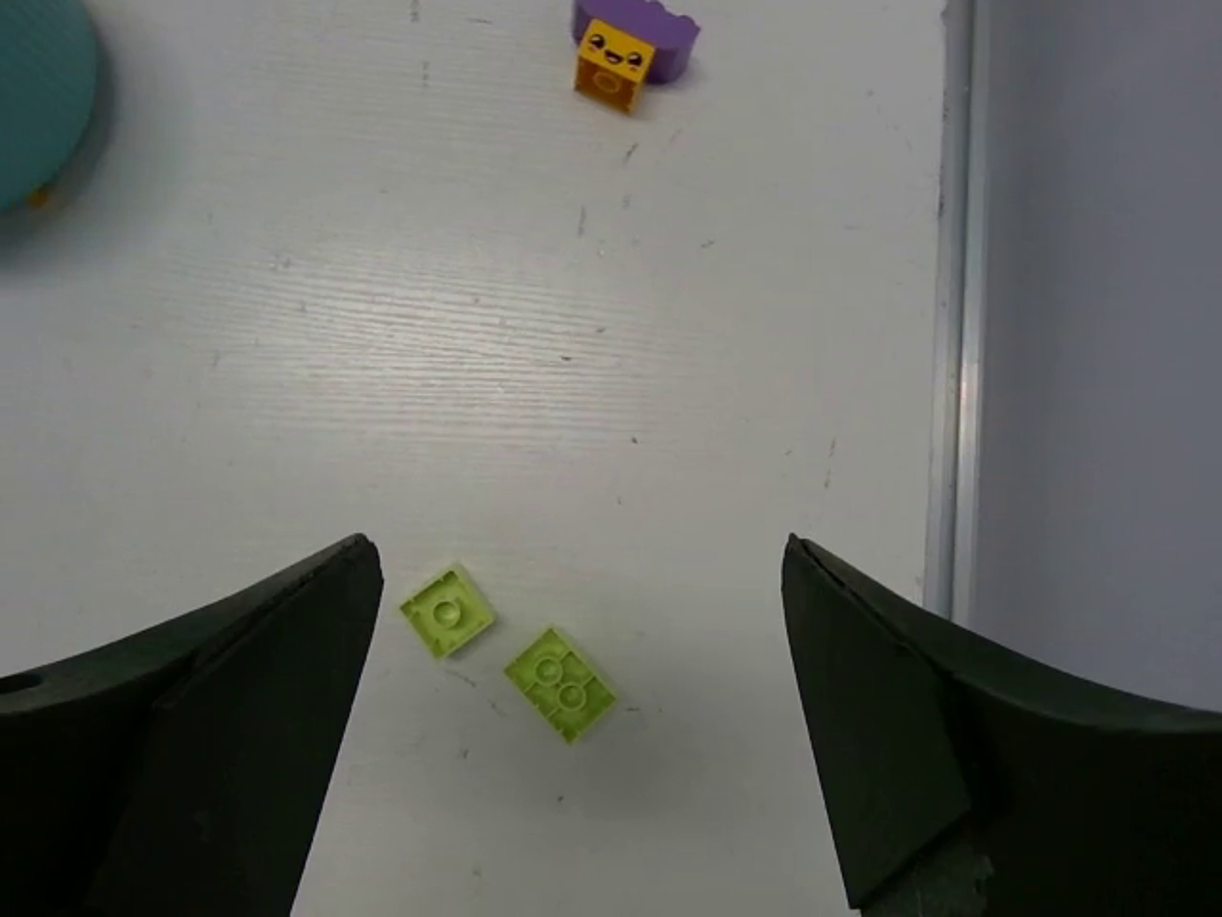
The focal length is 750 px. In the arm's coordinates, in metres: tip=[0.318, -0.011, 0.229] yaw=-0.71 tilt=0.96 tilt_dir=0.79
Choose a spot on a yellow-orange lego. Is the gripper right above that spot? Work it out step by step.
Yellow-orange lego: at (613, 58)
Where the gripper would land: (551, 534)
Error right in the picture ≈ 0.024 m
Error up in the picture ≈ 0.220 m
Picture right, in the arm's axes = (cos(yaw), sin(yaw)) = (cos(-0.71), sin(-0.71)) = (0.758, -0.652)
Picture up, in the arm's axes = (-sin(yaw), cos(yaw)) = (0.652, 0.758)
Move = error right × picture right + error up × picture up = 0.024 × (0.758, -0.652) + 0.220 × (0.652, 0.758) = (0.162, 0.151) m
New position = tip + move = (0.318, -0.011) + (0.162, 0.151) = (0.480, 0.140) m
Distance to move = √(0.162² + 0.151²) = 0.221 m
Lined up (within 0.02 m)? 0.221 ≥ 0.02, so no
